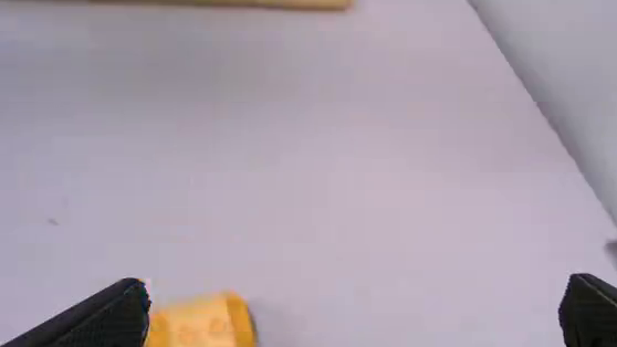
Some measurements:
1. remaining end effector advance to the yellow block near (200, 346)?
The yellow block near (200, 346) is 8.5 cm ahead.
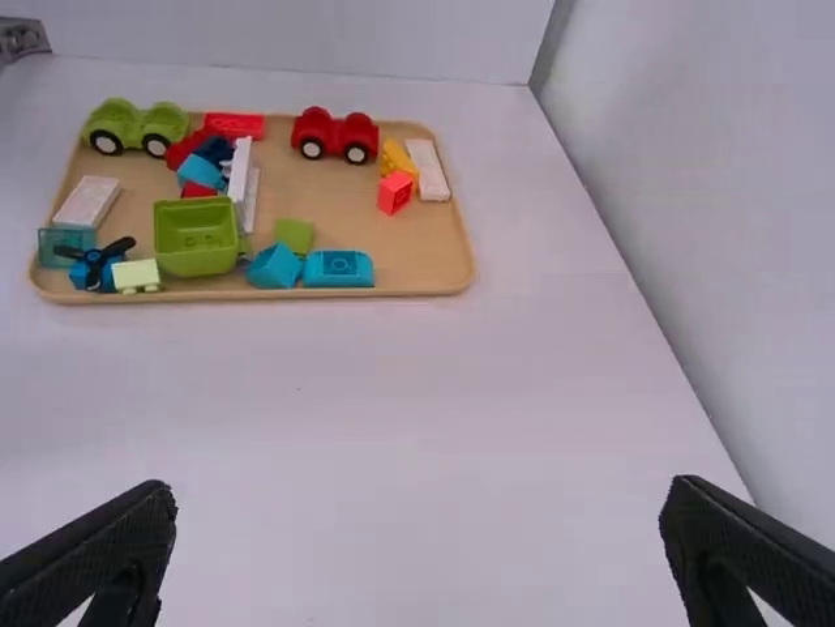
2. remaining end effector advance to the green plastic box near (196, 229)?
The green plastic box near (196, 229) is 36.7 cm ahead.
